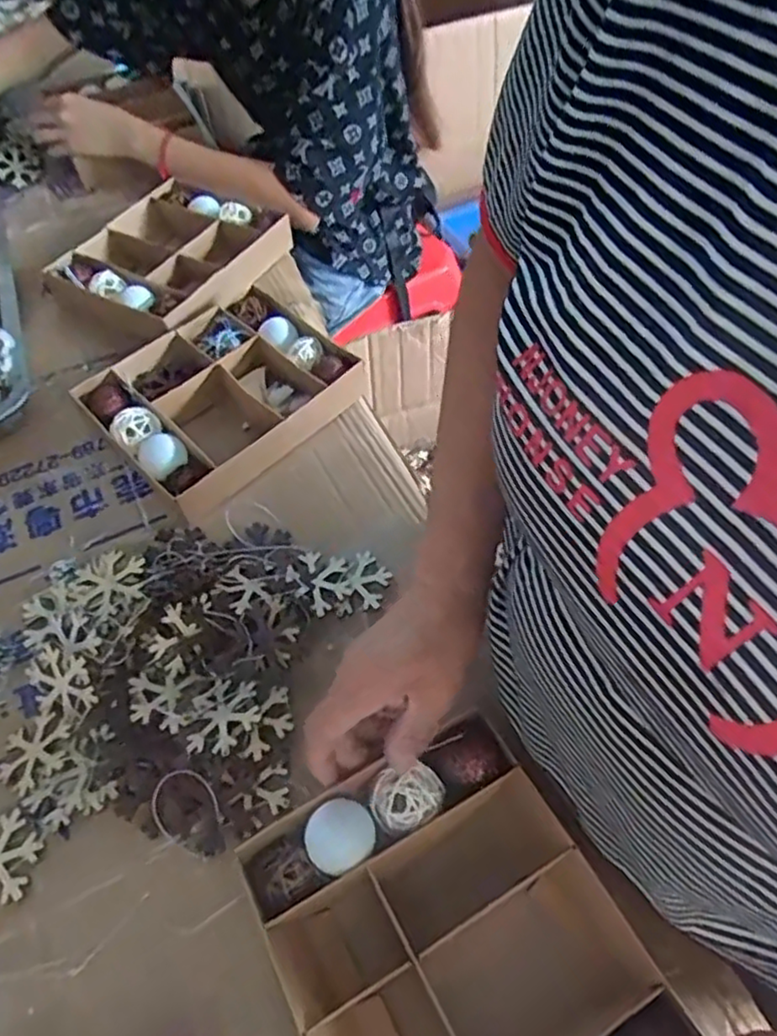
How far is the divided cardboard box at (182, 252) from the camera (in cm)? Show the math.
Edges: (43, 280), (291, 233)
True size ~ 27.0 cm
Size in pixels = sqrt((291 - 43)**2 + (280 - 233)**2) = 252 px
Focal length ~ 670 px
Distance = focal length * true size / size in pixels = 670 * 27.0 / 252 = 71.8 cm
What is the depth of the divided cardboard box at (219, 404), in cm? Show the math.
Edges: (125, 460), (306, 324)
True size ~ 20.6 cm
Size in pixels = sqrt((306 - 125)**2 + (460 - 324)**2) = 226 px
Distance = focal length * true size / size in pixels = 670 * 20.6 / 226 = 61.1 cm
